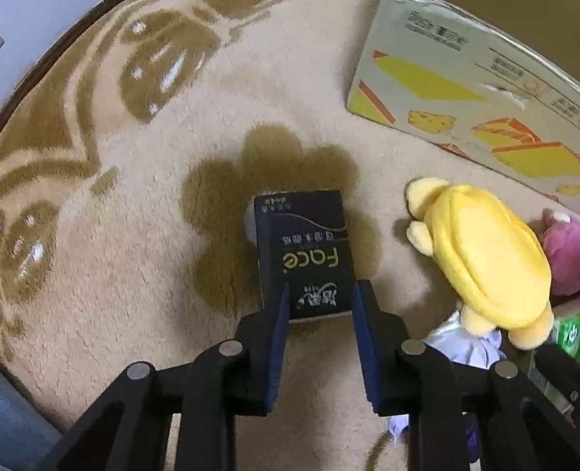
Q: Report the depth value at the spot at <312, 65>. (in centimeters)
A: 19.1 cm.
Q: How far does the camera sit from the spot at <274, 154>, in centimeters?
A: 18.1 cm from the camera.
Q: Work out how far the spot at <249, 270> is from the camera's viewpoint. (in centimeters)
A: I'd say 16.5 cm.
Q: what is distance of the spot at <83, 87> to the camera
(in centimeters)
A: Roughly 19.7 cm.
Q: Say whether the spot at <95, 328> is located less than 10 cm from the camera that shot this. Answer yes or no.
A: No
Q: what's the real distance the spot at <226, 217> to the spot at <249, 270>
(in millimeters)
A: About 32 mm apart.
